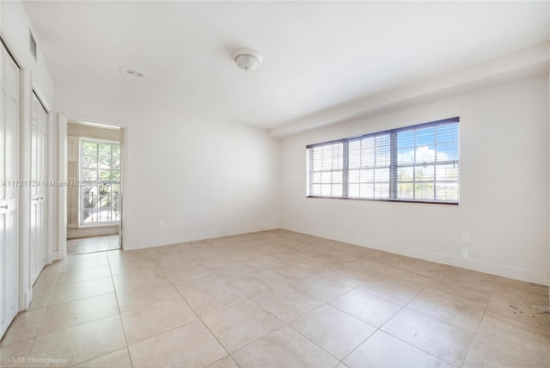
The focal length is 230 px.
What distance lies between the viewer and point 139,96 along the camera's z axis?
12.3ft

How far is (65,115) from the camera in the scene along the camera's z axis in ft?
11.5

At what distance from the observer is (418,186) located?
3658 millimetres

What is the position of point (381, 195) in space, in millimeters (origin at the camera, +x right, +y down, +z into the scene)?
(1938, 210, 4117)

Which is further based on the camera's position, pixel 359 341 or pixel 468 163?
pixel 468 163

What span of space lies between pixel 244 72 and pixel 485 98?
319cm

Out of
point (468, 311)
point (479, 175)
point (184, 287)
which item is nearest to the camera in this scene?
point (468, 311)

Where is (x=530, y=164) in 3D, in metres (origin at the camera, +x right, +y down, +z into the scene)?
(3.03, -0.23, 2.69)

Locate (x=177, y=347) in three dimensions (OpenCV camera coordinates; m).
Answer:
(-0.68, 1.14, 1.59)

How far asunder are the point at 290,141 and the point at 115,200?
460 cm

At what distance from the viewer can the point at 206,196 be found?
4883 mm

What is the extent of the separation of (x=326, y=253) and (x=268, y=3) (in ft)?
11.4

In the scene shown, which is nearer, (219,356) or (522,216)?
(219,356)

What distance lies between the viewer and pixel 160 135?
4.30 meters

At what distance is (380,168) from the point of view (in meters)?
4.14

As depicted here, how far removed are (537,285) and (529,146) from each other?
1609 mm

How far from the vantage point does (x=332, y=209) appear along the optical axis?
486cm

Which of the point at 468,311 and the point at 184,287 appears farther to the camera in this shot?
the point at 184,287

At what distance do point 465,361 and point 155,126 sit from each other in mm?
4975

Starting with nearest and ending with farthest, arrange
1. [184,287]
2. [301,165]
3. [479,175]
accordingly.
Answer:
[184,287], [479,175], [301,165]

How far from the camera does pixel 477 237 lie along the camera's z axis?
305cm

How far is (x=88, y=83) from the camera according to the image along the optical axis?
3.32m

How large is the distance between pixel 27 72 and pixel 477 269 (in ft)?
17.9
